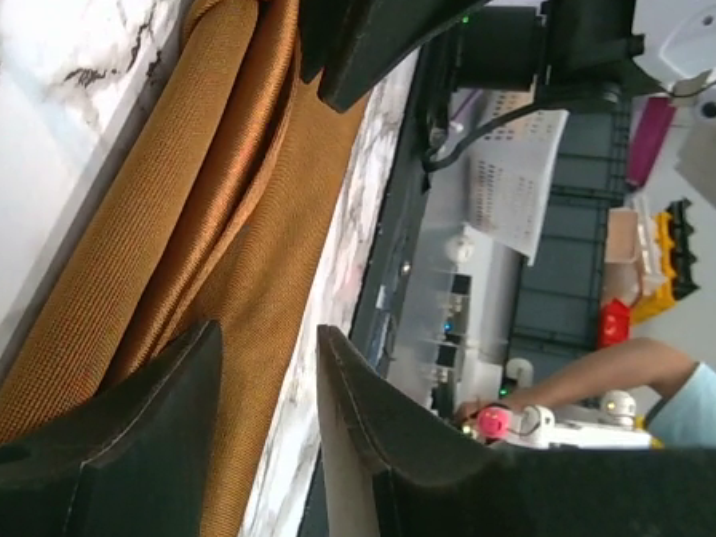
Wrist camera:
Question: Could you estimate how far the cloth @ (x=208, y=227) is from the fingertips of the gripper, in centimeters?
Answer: About 3.2 centimetres from the cloth @ (x=208, y=227).

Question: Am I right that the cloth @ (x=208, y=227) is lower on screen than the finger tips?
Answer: No.

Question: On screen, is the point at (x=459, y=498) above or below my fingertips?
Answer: The point at (x=459, y=498) appears below the fingertips in the 2D image.

